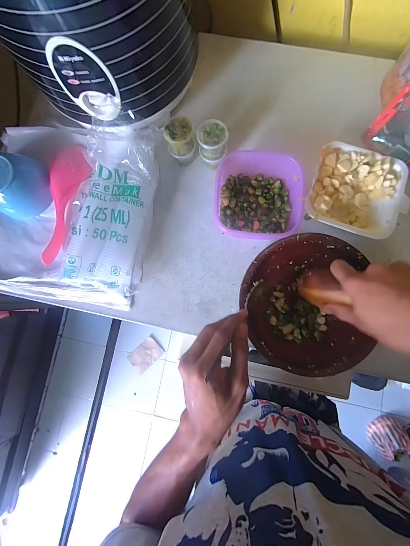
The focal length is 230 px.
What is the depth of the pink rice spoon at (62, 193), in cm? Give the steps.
Edge pixels: (84, 148), (40, 258)
Real span across the line of sight ~ 18.3 cm
Apparent span = sqrt((84 - 40)**2 + (258 - 148)**2) = 118 px
Distance = focal length * real span / apparent span = 230 * 18.3 / 118 = 35.7 cm
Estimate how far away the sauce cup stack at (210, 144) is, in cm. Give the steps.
Edge pixels: (212, 118), (212, 169)
Real span across the line of sight ~ 7.6 cm
Apparent span = 169 - 118 = 51 px
Distance = focal length * real span / apparent span = 230 * 7.6 / 51 = 34.3 cm
